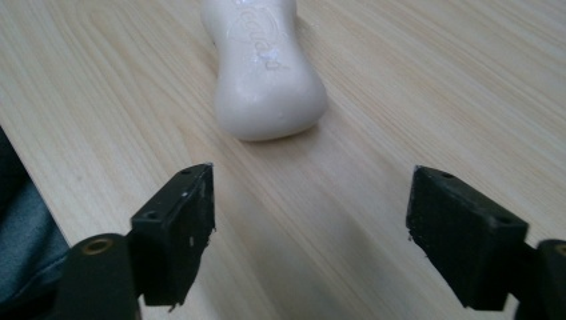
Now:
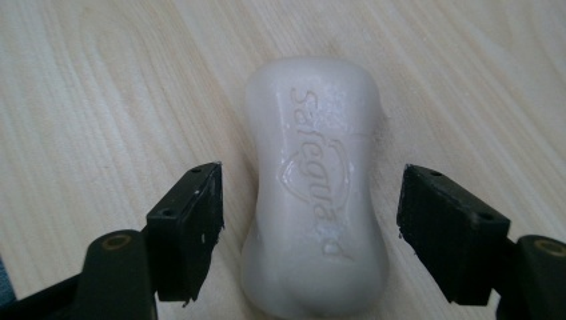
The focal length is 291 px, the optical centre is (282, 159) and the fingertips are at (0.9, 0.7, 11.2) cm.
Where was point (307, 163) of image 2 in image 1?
[246, 22]
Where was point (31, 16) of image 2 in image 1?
[39, 9]
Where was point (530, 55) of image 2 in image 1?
out of view
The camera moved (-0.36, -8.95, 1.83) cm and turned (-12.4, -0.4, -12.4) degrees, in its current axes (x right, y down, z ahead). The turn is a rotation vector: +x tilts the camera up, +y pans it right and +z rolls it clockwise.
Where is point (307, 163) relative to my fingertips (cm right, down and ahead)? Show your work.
Same point in image 1: (246, 22)
Lens distortion: small
Without the rotation = (246, 22) rotated by (12.4, 0.4, 12.4) degrees = (285, -70)
Shift in y = -70 - 163 = -233 px
Pixels from centre = -70 - 159 = -229 px
Depth = (focal length * move down - pixels from centre * move ahead) / shift = (291 * (-8.95) - (-229) * 1.83) / (-233) = (-2604.45 - (-419.07)) / (-233) = -2185.38 / (-233) = 9.4 cm
Right of the camera = (x - centre x) * depth / focal length = (307 - 282) * 9.4 / 291 = 0.8 cm
Down from the camera = (y - centre y) * depth / focal length = (163 - 159) * 9.4 / 291 = 0.1 cm
Offset = (right, down, depth) - fingertips = (0.8, 0.1, 9.4) - (0.9, 0.7, 11.2) = (-0.1, -0.6, -1.8) cm
Between the fingers? maybe
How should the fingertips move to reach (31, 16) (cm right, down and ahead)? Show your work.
Same point in image 1: (39, 9)
Lens distortion: small
Without the rotation = (39, 9) rotated by (12.4, 0.4, 12.4) degrees = (51, -142)
Shift in y = -142 - 16 = -158 px
Pixels from centre = -142 - 159 = -301 px
Depth = (focal length * move down - pixels from centre * move ahead) / shift = (291 * (-8.95) - (-301) * 1.83) / (-158) = (-2604.45 - (-550.83)) / (-158) = -2053.62 / (-158) = 13.0 cm
Right of the camera = (x - centre x) * depth / focal length = (31 - 282) * 13.0 / 291 = -11.2 cm
Down from the camera = (y - centre y) * depth / focal length = (16 - 159) * 13.0 / 291 = -6.4 cm
Offset = (right, down, depth) - fingertips = (-11.2, -6.4, 13.0) - (0.9, 0.7, 11.2) = (-12.1, -7.1, 1.8) cm
Between the fingers? no
